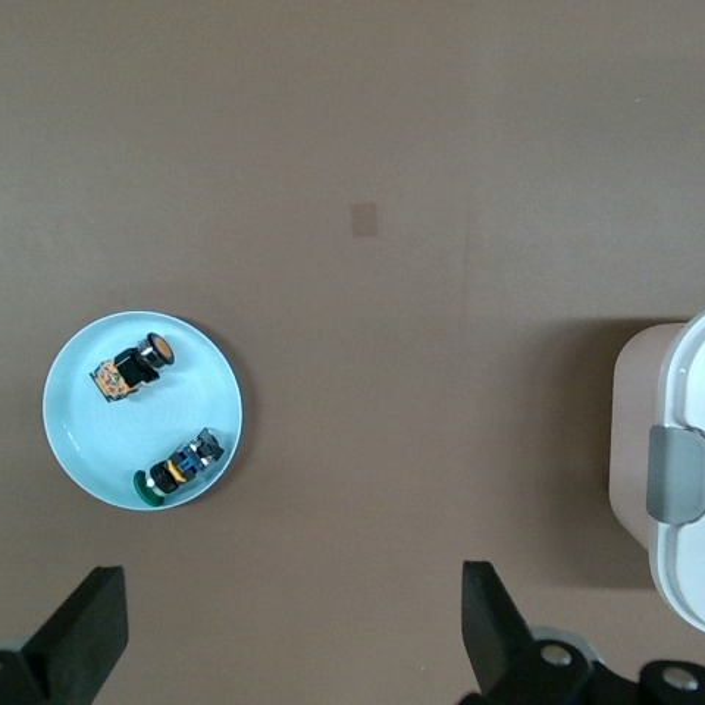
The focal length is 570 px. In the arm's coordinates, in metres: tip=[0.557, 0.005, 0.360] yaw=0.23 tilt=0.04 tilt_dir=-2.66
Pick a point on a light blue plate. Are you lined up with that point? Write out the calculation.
Light blue plate: at (102, 439)
Going straight down, the gripper lands at: (337, 387)
Offset right in the picture ≈ -0.226 m
Offset up in the picture ≈ -0.048 m
Picture right, in the arm's axes = (cos(yaw), sin(yaw)) = (cos(0.23), sin(0.23)) = (0.974, 0.228)
Picture up, in the arm's axes = (-sin(yaw), cos(yaw)) = (-0.228, 0.974)
Move = offset right × picture right + offset up × picture up = -0.226 × (0.974, 0.228) + (-0.048) × (-0.228, 0.974) = (-0.209, -0.098) m
New position = tip + move = (0.557, 0.005) + (-0.209, -0.098) = (0.348, -0.093) m
Distance to move = √((-0.209)² + (-0.098)²) = 0.231 m
Lined up (within 0.02 m)? 0.231 ≥ 0.02, so no
